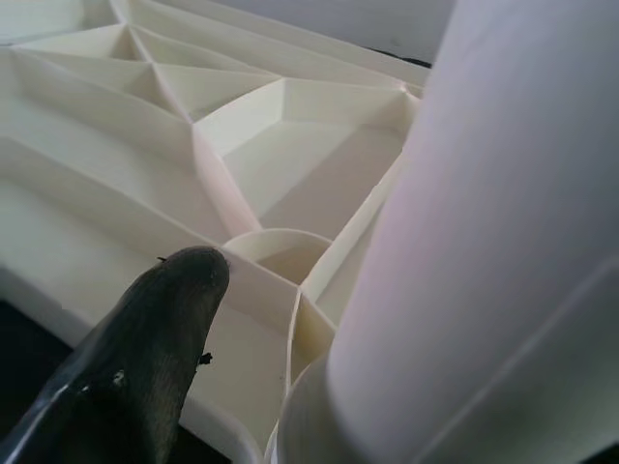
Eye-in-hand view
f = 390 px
Is the separation between the spot at (577, 54) and the camera under 200 mm?
Answer: Yes
Is the separation between the spot at (540, 117) and the camera under 55 mm?
Answer: No
Is the separation between the spot at (533, 195) and the camera under 31 mm?
Answer: No
Is the separation between the spot at (521, 82) and the camera under 40 mm?
Answer: No
Is the separation between the spot at (544, 72) and the camera under 39 mm?
Answer: No
Is the separation between the spot at (151, 340) and the camera under 40 mm?
Answer: No
